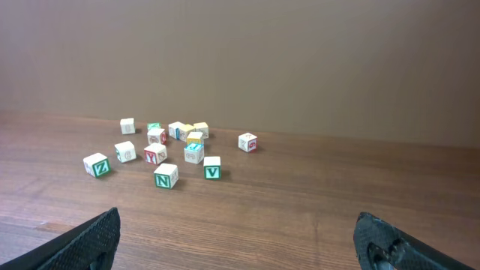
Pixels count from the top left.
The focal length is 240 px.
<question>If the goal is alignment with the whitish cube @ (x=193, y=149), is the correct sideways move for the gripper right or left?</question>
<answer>Left.</answer>
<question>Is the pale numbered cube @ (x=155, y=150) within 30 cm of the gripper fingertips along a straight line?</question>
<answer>No.</answer>
